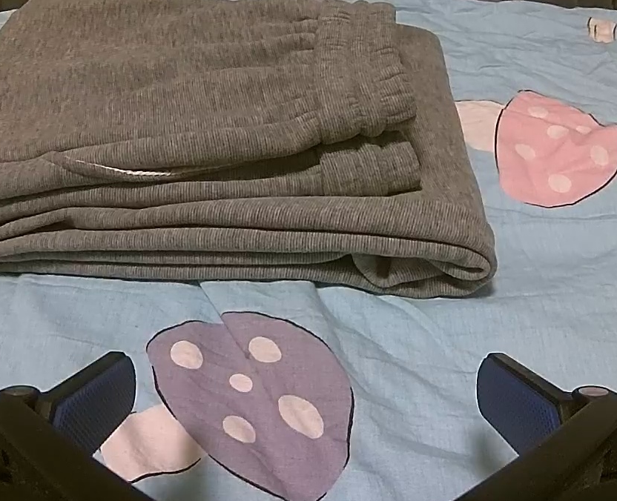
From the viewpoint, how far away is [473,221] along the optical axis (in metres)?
0.247

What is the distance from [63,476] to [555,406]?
87mm

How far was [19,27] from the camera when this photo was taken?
1.132ft

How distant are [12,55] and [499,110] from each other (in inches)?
13.89

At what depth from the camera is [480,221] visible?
249 millimetres

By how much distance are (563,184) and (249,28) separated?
0.225m

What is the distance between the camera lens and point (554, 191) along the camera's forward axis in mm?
319

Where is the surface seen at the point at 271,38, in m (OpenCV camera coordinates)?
(-0.022, -0.127, 0.313)

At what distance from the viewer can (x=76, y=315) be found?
23.9cm

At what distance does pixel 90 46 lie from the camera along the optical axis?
0.351 meters

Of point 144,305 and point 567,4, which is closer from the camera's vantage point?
point 144,305

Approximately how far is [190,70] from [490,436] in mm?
262

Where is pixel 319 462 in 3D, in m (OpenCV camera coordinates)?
(0.004, 0.077, 0.190)

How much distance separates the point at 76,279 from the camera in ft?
0.841

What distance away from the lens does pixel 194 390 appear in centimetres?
21.1

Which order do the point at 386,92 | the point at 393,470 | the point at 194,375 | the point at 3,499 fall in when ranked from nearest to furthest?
the point at 3,499 → the point at 393,470 → the point at 194,375 → the point at 386,92

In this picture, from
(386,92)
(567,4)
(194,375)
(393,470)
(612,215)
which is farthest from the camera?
(567,4)

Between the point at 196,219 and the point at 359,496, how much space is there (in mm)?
138

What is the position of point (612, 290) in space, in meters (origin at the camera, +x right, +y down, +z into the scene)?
(0.158, 0.022, 0.255)

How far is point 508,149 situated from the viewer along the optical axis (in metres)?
0.344

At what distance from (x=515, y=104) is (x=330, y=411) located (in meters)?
0.286

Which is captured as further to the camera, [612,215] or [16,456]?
[612,215]

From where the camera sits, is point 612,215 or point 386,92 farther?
point 612,215
